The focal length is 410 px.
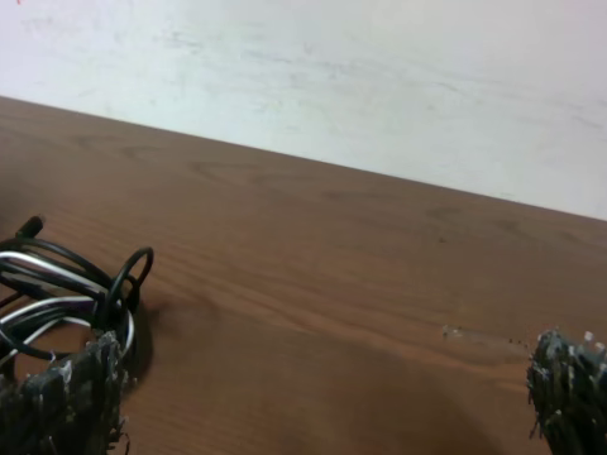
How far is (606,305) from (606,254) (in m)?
0.11

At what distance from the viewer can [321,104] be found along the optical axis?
59.0 centimetres

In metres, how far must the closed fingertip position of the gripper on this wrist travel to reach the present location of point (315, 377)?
0.21

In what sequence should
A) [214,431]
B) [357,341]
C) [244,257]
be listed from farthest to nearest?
[244,257] → [357,341] → [214,431]

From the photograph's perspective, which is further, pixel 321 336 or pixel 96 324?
pixel 321 336

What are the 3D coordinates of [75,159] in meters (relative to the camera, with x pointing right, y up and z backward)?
(-0.302, 0.090, -0.551)

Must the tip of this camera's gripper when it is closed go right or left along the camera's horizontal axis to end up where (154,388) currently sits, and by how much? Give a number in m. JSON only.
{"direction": "left", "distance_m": 0.101}

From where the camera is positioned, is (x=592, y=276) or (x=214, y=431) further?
(x=592, y=276)

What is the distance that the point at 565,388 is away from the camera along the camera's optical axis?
8.0 cm

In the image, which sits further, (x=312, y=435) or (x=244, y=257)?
(x=244, y=257)

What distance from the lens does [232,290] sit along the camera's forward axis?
36.2 cm

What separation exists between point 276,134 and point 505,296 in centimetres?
39.7

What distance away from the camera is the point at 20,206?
0.45 meters

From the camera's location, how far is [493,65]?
506 mm

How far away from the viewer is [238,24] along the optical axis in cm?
57.3

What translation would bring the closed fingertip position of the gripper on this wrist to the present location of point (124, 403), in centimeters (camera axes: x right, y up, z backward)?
(-11.6, -7.7, -16.6)

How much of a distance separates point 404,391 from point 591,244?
366 millimetres

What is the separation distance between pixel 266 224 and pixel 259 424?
0.784 ft

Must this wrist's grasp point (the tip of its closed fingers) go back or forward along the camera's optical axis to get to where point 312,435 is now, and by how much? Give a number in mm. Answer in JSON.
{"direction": "forward", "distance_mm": 159}

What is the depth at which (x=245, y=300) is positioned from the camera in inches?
13.88

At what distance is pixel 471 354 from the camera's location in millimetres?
321

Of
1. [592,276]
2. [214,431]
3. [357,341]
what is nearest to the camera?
[214,431]

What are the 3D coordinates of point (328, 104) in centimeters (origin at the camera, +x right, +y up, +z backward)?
(3.6, 17.7, -58.7)

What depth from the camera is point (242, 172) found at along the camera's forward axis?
566mm

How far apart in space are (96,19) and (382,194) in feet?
1.67

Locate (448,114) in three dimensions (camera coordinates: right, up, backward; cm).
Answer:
(19.6, 15.3, -54.7)

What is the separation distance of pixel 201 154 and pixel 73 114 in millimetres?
265
